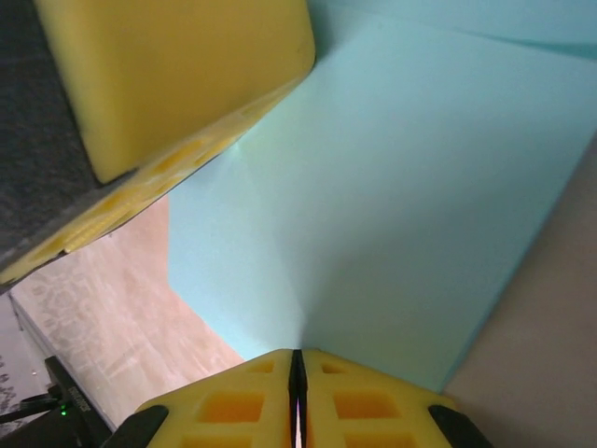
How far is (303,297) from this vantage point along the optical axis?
88 mm

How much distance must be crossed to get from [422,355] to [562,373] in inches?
0.87

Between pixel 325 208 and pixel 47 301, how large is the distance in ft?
1.20

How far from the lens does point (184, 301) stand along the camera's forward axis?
134 millimetres

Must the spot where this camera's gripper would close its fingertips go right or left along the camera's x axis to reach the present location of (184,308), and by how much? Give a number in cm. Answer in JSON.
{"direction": "left", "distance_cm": 4.3}

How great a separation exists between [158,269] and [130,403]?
14.5 cm

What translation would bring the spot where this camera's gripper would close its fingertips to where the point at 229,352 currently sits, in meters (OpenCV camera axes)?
(-0.023, 0.006, 0.027)

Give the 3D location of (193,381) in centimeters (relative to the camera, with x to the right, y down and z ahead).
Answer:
(-4.3, 6.3, 15.0)

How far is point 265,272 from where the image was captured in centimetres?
9.5

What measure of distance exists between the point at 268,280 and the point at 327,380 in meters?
0.03

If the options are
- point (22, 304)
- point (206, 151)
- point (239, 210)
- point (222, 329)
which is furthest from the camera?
point (22, 304)

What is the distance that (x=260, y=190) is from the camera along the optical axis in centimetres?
8.7

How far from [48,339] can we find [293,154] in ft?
1.46

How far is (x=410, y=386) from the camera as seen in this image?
6.9 cm

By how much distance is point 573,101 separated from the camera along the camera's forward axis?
44 millimetres

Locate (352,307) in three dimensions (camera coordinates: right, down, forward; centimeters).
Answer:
(1.1, 1.7, 7.8)

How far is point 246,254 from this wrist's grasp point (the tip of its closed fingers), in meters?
0.03

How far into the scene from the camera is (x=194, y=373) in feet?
0.48

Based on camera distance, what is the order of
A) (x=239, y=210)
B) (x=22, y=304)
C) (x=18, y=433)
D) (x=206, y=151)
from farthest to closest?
1. (x=22, y=304)
2. (x=18, y=433)
3. (x=239, y=210)
4. (x=206, y=151)

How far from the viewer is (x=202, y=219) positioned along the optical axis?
0.11 metres

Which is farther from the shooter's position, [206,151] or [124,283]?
[124,283]

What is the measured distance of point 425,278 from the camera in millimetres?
64

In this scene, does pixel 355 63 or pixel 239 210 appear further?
pixel 239 210

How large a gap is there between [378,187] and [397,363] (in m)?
0.04

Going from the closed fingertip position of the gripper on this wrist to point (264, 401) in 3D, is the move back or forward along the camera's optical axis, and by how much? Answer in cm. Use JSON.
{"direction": "back", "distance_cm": 2.8}

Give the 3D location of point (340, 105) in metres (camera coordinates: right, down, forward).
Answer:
(0.007, -0.022, 0.065)

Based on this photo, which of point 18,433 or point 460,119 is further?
point 18,433
